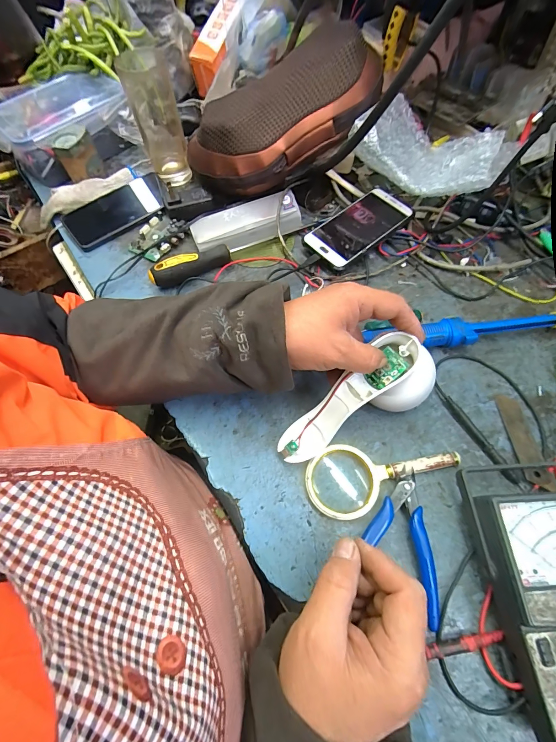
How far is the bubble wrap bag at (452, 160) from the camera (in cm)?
41.2
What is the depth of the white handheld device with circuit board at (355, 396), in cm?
32.0
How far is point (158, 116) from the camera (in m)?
0.508
